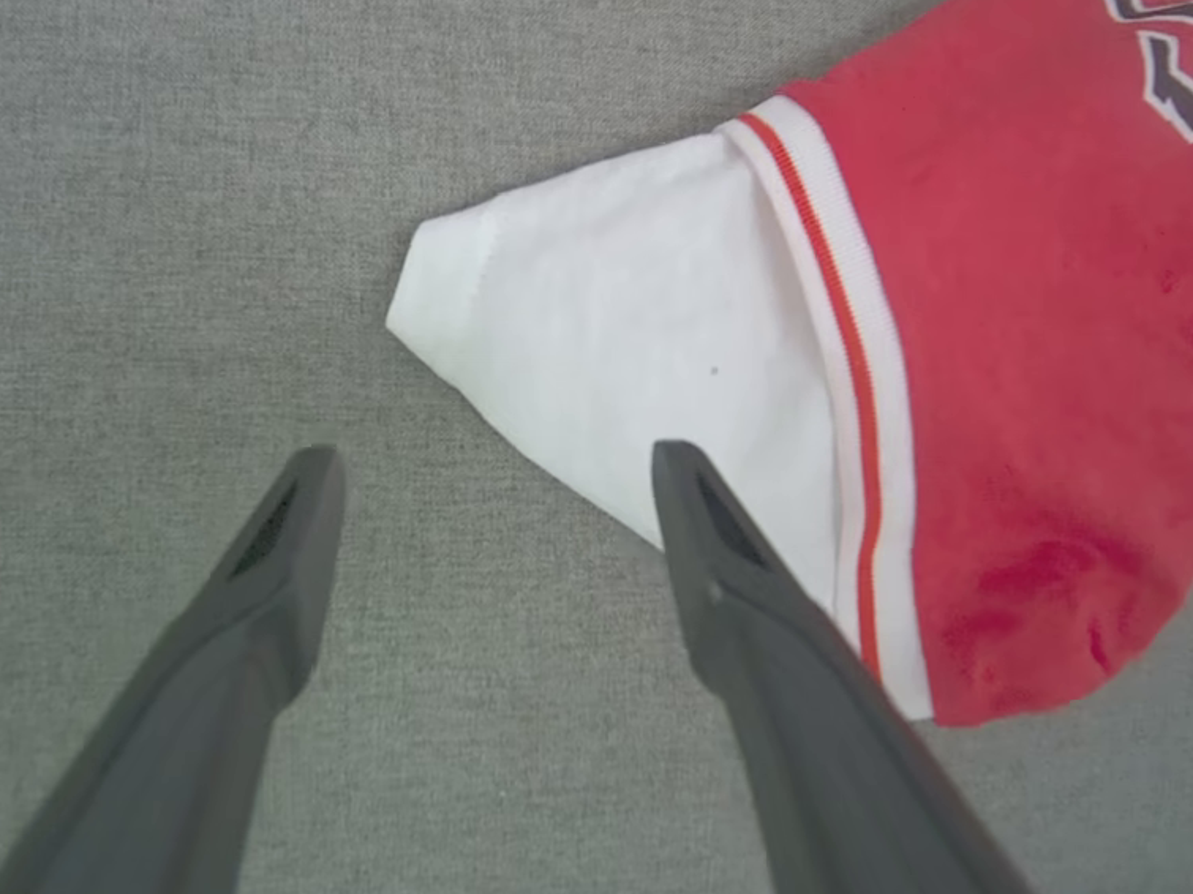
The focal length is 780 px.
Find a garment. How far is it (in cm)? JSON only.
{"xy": [1135, 195], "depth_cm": 15.8}
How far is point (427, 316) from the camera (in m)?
0.165
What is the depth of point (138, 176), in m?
0.168
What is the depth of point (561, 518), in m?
0.175
